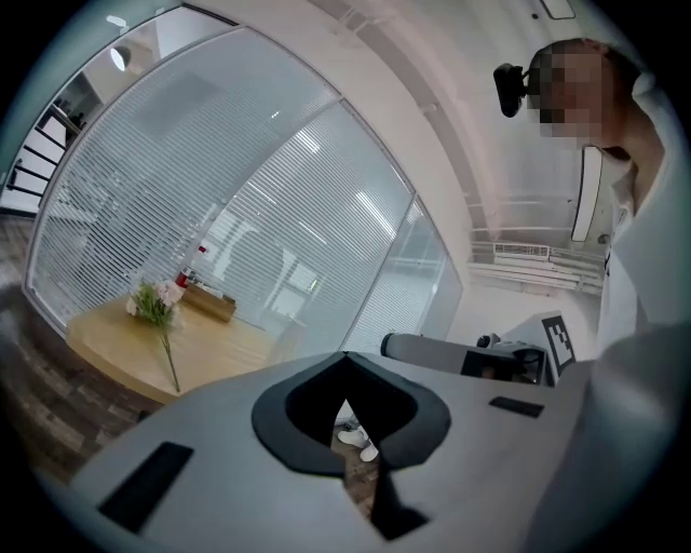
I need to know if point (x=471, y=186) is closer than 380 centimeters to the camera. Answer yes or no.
Yes.
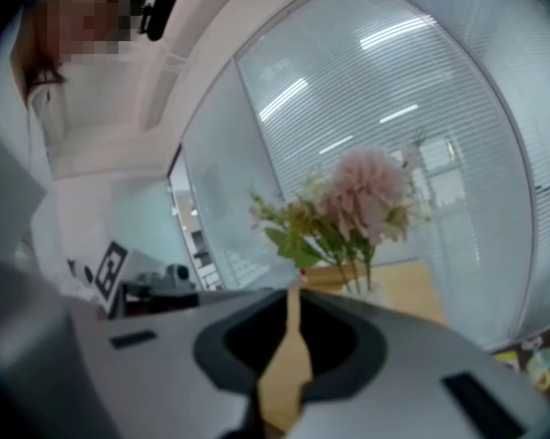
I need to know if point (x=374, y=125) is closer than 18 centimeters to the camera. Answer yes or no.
No.
